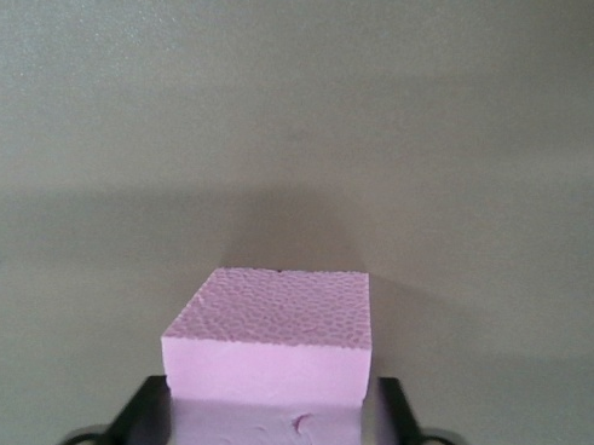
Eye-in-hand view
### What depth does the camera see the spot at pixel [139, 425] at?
5.0 in

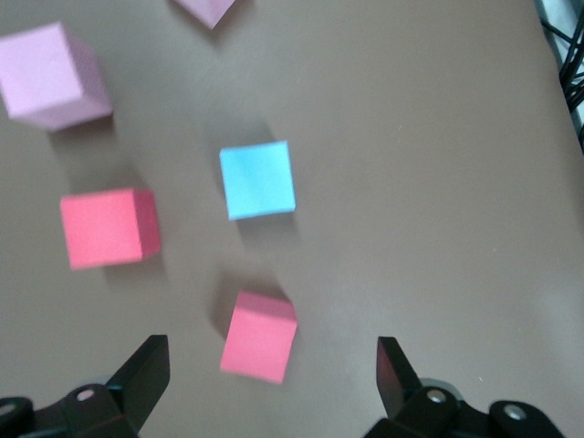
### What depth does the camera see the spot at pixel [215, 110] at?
14.2 in

